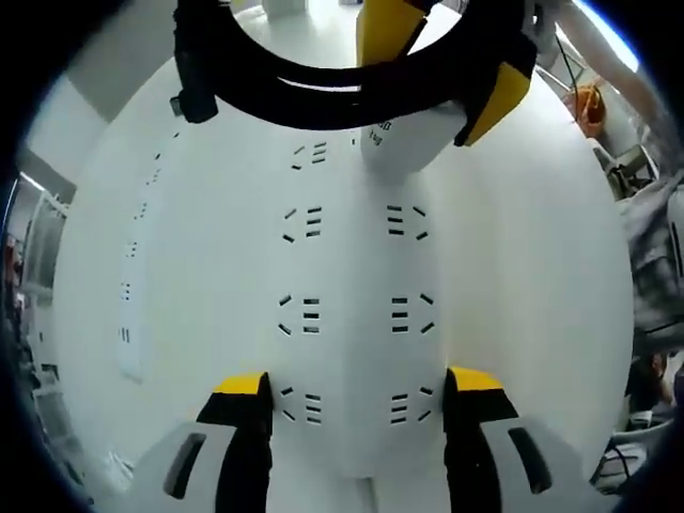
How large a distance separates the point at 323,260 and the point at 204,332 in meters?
0.110

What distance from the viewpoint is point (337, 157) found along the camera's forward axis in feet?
0.362

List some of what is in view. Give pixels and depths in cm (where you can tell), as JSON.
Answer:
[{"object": "white power strip", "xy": [353, 310], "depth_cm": 9.3}, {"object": "charger", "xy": [401, 139]}, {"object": "black cable coil", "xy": [321, 80]}]

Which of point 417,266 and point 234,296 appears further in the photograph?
point 234,296

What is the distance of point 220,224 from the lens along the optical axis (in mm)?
148

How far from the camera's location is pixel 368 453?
0.274ft

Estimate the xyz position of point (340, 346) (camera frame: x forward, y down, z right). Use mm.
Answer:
(91, 33, -5)

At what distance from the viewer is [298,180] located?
0.374 feet

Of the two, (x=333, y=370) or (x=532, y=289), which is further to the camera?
(x=532, y=289)

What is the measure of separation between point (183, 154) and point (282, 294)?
213 millimetres

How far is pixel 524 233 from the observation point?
13.9cm

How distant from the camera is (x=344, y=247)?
9.9 centimetres

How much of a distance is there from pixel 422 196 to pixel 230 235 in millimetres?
130

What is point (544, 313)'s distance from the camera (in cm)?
12.6

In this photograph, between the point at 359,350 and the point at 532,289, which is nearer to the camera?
the point at 359,350

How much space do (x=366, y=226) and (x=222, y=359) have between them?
12.8 centimetres

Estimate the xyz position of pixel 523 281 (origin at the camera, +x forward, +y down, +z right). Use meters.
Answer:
(0.132, 0.009, 0.126)

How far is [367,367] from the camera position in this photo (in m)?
0.089
